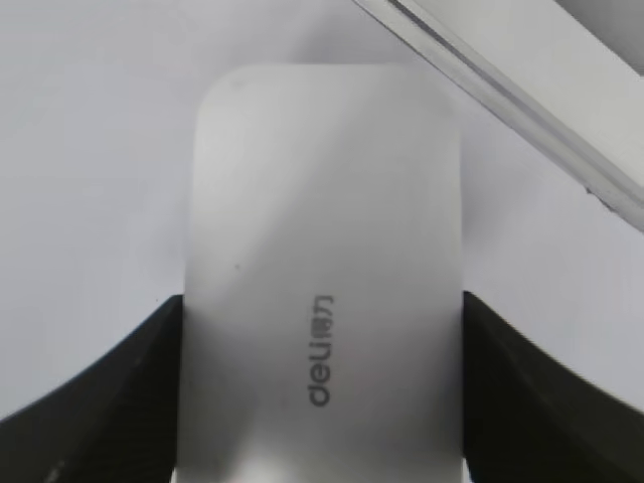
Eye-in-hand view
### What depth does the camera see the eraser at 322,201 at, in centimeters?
10.5cm.

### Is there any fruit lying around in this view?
No, there is no fruit in view.

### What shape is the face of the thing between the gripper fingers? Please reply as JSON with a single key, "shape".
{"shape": "rounded rectangle"}

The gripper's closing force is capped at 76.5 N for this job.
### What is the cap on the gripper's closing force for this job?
The closing force is capped at 76.5 N.

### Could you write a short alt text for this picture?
A pale, rounded object with a brand name on it sits between dark gripper fingers above a white surface.

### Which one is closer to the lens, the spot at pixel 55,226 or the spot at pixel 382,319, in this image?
The spot at pixel 382,319.

